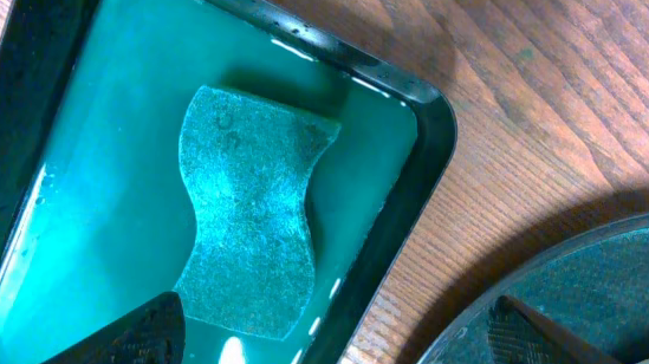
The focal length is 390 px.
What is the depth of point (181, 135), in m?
0.177
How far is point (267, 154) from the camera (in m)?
0.176
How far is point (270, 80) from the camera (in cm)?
19.6
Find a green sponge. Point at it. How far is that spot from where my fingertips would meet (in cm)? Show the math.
Where the fingertips would meet: pixel (332, 314), depth ≈ 9.5 cm
Green sponge: pixel (246, 207), depth ≈ 18.2 cm
Ahead = object depth - fingertip depth = 18.2 - 9.5 = 8.7 cm
Right of the fingertips ≈ -4.2 cm
Down from the fingertips ≈ -2.0 cm
Straight-line distance = √(ahead² + right² + down²) = √(8.7² + (-4.2)² + (-2.0)²) = 9.9 cm
